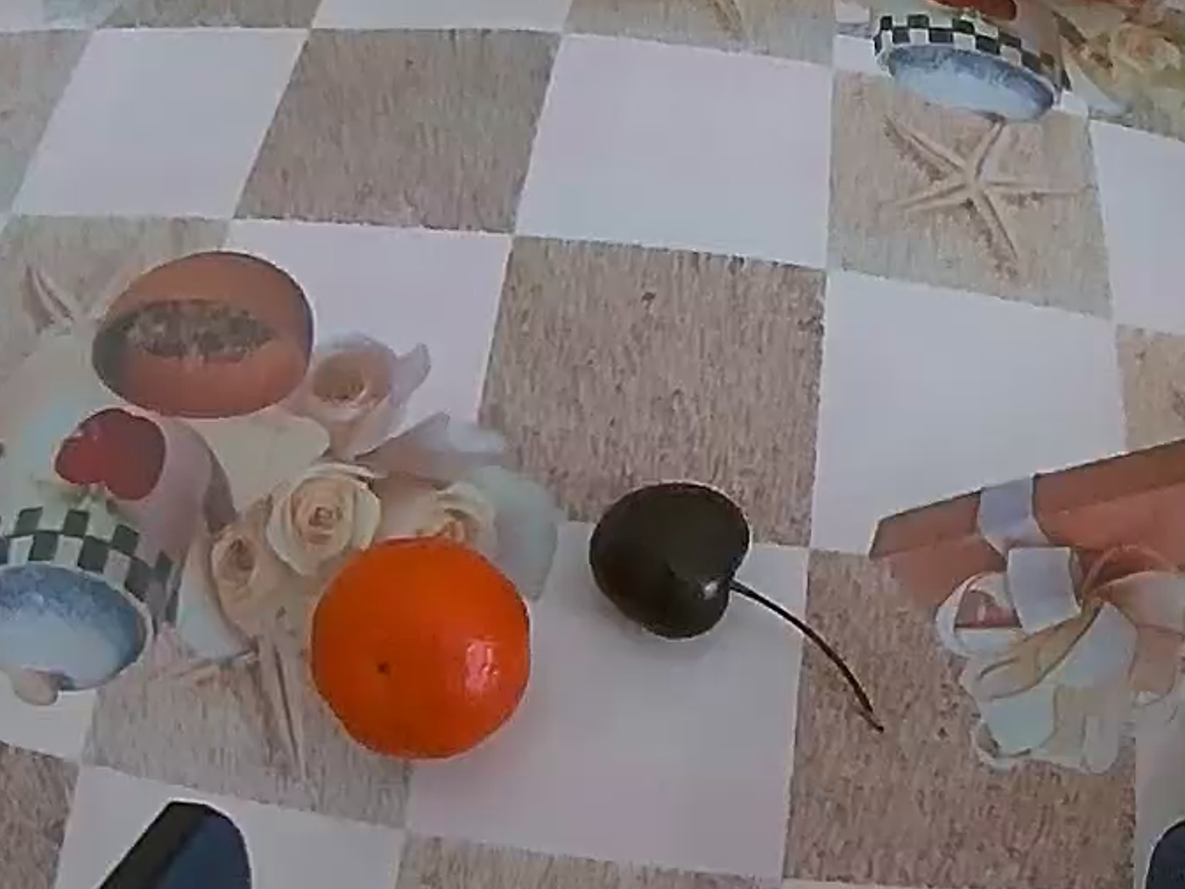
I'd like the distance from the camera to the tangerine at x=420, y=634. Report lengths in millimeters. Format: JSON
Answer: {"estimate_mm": 164}
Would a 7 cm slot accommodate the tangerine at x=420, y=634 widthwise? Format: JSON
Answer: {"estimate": true}
